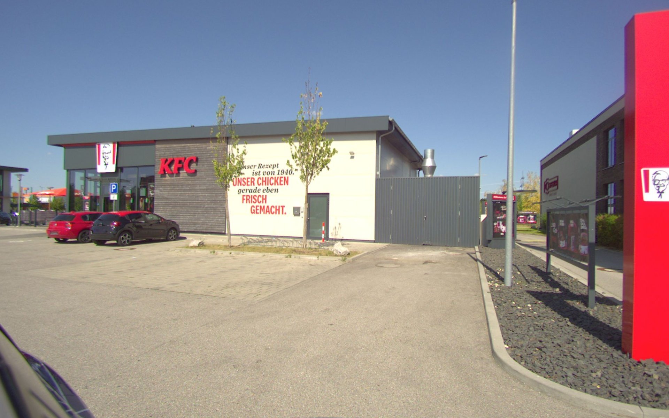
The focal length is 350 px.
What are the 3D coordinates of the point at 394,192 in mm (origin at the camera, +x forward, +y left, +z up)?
(16067, -3036, 685)

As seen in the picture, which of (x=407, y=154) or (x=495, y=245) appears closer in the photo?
(x=495, y=245)

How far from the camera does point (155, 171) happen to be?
21.5 meters

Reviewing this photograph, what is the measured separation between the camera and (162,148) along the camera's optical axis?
2147cm

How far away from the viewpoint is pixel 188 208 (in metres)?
20.4

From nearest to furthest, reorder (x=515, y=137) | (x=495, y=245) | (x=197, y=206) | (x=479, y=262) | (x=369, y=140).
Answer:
1. (x=515, y=137)
2. (x=479, y=262)
3. (x=495, y=245)
4. (x=369, y=140)
5. (x=197, y=206)

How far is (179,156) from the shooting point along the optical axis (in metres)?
20.9

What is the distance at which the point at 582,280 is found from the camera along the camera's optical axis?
24.1 feet

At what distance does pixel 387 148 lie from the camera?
18.7 meters

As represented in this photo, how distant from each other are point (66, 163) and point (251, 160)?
15.6 metres

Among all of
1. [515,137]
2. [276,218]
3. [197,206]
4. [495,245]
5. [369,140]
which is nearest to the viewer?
[515,137]

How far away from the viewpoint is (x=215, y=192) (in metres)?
19.8

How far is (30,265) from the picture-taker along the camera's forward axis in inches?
378

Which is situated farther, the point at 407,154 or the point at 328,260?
the point at 407,154

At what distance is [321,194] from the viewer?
688 inches

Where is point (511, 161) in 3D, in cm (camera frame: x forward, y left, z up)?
(708, -371, 92)

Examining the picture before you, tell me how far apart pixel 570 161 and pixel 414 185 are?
17125mm

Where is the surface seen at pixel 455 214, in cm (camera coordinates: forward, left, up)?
(1510, -551, -28)

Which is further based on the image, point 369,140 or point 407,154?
point 407,154

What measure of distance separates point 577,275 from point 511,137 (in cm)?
375

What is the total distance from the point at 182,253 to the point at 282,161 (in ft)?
24.7

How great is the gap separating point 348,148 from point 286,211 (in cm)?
452

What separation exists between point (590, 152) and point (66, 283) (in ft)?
86.5
